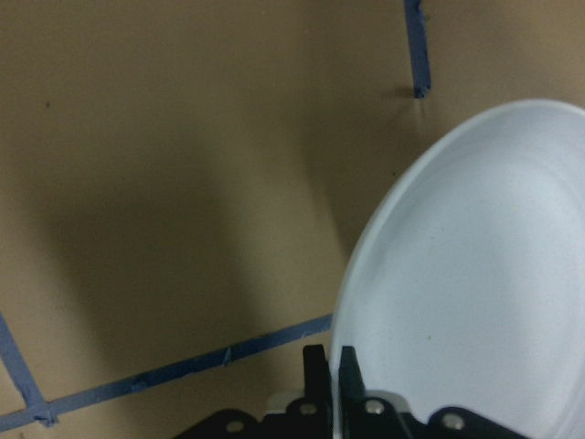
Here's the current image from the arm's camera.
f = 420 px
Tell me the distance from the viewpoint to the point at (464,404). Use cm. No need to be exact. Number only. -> 19
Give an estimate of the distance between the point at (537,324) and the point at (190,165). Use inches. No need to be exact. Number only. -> 7
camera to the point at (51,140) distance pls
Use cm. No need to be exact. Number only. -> 20
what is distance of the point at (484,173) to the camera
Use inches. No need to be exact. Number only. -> 7
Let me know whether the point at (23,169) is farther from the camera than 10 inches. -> No
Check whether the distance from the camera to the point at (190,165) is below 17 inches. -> Yes
